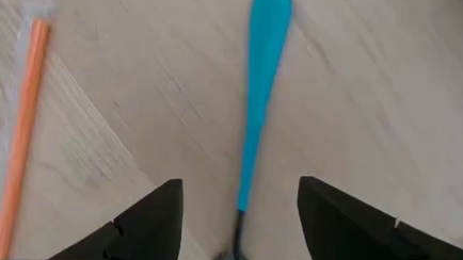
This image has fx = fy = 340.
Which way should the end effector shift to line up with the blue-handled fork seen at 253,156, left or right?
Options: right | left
right
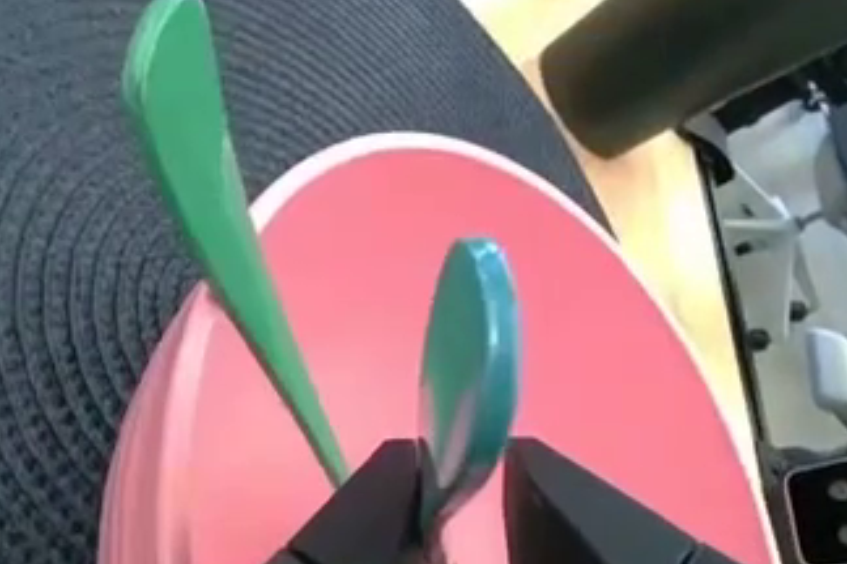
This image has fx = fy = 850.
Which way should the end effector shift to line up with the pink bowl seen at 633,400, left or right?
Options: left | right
right
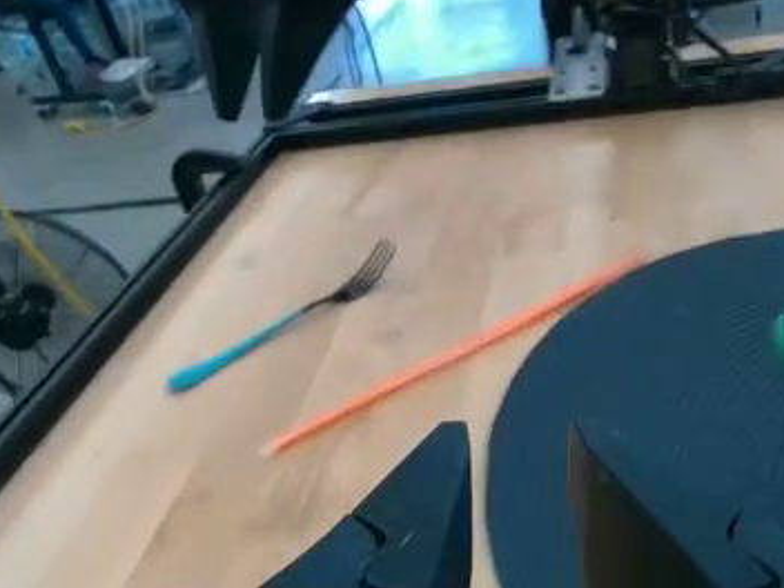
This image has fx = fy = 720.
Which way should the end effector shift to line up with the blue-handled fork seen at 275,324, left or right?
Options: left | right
left
